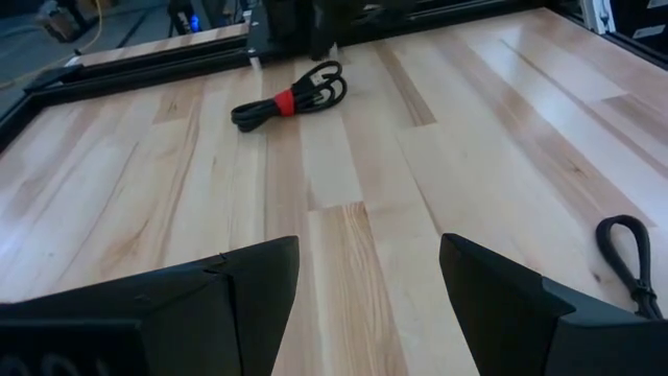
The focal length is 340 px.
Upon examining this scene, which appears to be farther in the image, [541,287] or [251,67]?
[251,67]

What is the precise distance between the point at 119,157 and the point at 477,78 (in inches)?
15.56

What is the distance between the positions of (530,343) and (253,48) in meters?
0.474

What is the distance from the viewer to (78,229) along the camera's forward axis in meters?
0.288

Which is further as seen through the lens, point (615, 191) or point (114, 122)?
point (114, 122)

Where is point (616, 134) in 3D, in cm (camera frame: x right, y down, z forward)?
(23.1, -4.7, 27.7)

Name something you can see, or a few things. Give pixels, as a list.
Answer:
- red-banded cable [290, 98]

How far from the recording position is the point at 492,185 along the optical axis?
10.15 inches

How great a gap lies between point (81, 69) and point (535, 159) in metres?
0.623

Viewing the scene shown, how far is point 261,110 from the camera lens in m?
0.351

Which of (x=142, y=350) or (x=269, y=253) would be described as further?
(x=269, y=253)

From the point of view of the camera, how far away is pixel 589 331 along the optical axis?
0.050 m

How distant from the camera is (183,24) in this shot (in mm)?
2265

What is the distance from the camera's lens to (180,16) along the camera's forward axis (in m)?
2.299

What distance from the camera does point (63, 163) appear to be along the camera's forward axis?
0.366m

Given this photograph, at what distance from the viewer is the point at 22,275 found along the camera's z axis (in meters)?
0.261

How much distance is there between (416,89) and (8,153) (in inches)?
19.06

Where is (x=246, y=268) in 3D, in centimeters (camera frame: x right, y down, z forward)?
(-1.9, 1.7, 7.3)
